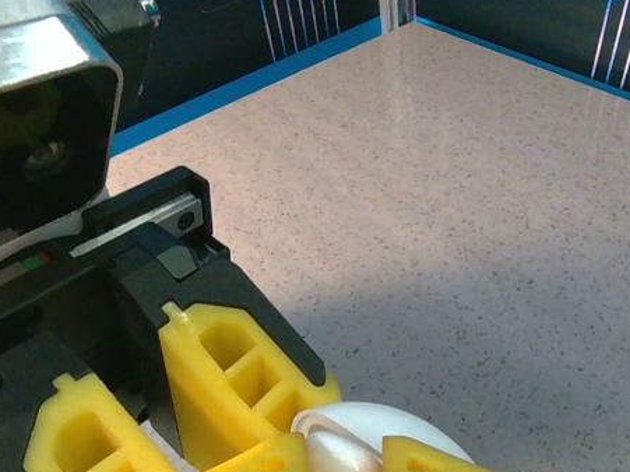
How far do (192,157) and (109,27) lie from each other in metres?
0.519

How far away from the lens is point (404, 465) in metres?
0.077

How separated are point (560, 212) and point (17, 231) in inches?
17.16

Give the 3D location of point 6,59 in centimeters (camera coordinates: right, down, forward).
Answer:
(-4.2, -2.4, 7.7)

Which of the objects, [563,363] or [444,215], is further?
[444,215]

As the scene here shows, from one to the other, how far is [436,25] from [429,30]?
3.3 centimetres

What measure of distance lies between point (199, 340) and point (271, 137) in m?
0.506

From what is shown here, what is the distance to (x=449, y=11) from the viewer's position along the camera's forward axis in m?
0.765

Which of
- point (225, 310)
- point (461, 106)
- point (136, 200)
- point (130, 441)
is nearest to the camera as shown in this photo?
point (130, 441)

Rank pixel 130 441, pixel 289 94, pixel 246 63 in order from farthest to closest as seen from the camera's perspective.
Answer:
1. pixel 246 63
2. pixel 289 94
3. pixel 130 441

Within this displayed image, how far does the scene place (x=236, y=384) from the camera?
0.393 feet

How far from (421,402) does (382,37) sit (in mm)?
562

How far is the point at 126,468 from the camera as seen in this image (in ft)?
0.336

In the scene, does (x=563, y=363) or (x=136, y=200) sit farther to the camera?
(x=563, y=363)

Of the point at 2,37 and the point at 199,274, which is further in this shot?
the point at 199,274

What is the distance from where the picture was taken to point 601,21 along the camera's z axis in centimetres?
58.4

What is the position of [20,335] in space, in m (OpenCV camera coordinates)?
(-0.064, 0.022, 0.120)

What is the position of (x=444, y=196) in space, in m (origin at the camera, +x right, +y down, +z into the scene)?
(0.117, -0.036, 0.490)

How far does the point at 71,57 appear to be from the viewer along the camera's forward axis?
0.268ft

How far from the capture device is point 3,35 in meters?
0.078

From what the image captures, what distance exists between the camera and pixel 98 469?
101 mm

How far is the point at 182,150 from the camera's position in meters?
0.618
